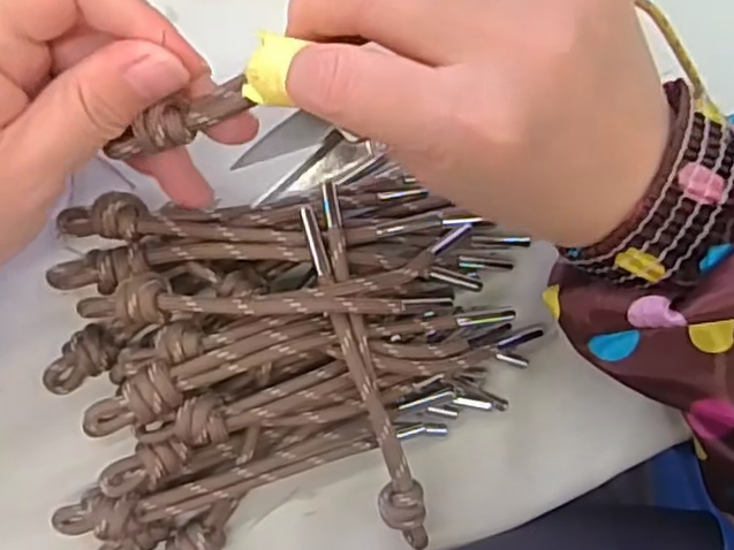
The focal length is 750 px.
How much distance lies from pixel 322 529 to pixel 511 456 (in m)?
0.080

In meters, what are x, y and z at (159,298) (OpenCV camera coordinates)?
(-0.066, 0.009, 0.250)

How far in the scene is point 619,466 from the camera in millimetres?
294

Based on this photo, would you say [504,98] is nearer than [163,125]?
Yes

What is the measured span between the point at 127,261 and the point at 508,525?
17.2cm

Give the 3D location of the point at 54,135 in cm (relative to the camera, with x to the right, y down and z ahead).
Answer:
(-8.2, -3.6, 21.2)

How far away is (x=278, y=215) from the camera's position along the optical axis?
27.3 cm

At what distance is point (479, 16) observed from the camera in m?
0.184

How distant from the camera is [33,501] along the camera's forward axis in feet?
0.923

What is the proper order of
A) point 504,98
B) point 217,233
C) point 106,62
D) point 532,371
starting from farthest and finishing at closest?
1. point 532,371
2. point 217,233
3. point 106,62
4. point 504,98

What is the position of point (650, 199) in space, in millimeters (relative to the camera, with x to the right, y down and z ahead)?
(83, -22, 217)

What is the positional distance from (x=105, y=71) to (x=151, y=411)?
0.100 meters

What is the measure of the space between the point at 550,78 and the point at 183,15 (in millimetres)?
172

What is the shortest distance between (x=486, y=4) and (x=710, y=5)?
184 millimetres

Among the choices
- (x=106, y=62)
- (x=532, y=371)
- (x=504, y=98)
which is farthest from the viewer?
(x=532, y=371)

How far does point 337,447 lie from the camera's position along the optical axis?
272 mm

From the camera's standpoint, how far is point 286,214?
0.896 feet

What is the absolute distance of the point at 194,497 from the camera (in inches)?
10.35

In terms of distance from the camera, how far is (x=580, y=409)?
0.297 m

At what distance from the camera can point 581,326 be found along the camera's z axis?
238 mm

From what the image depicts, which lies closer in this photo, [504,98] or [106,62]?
[504,98]

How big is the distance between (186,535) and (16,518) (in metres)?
0.065
